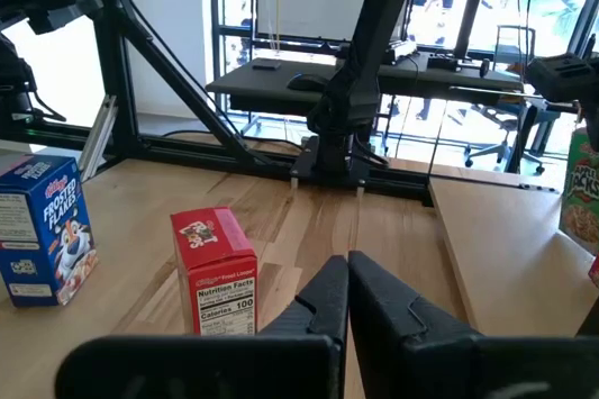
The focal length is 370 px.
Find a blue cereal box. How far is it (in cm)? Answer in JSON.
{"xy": [29, 202], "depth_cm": 27.6}
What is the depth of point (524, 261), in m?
0.380
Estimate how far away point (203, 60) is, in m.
3.490
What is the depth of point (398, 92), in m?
0.883
